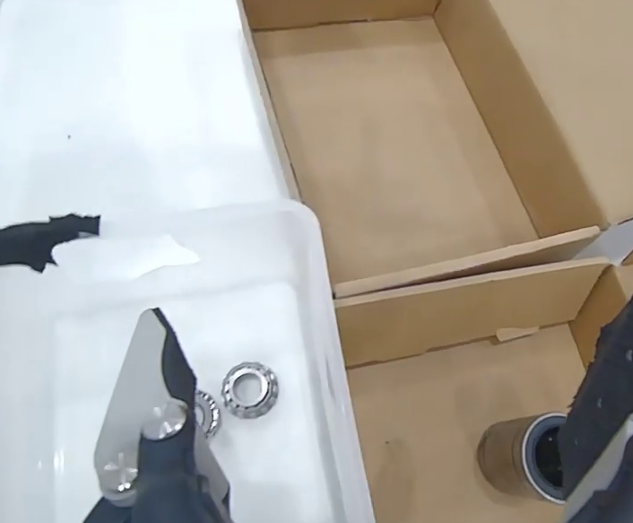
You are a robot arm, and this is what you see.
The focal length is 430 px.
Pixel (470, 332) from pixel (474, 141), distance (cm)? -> 19.2 cm.
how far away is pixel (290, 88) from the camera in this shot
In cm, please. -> 41.2 cm.
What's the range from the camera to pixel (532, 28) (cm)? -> 35.5 cm.
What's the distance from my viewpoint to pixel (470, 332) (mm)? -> 296 mm.
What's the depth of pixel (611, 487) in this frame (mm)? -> 63 mm.
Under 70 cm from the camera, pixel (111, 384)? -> Yep.
